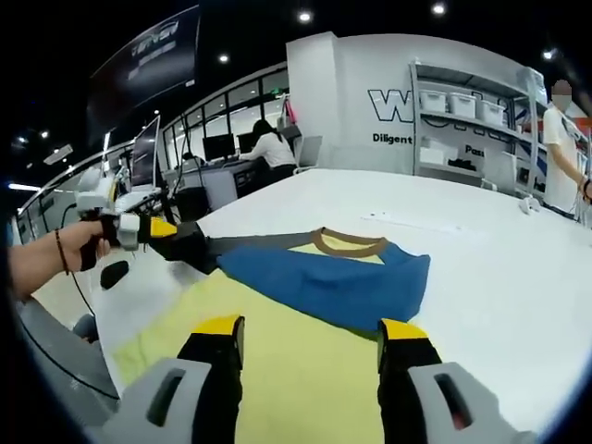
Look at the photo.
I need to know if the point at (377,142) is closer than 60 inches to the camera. No.
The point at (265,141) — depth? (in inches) ~74.3 inches.
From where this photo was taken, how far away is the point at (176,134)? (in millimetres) ~4259 millimetres.
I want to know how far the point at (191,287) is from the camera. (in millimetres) ~268 millimetres.
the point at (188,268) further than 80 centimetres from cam No.
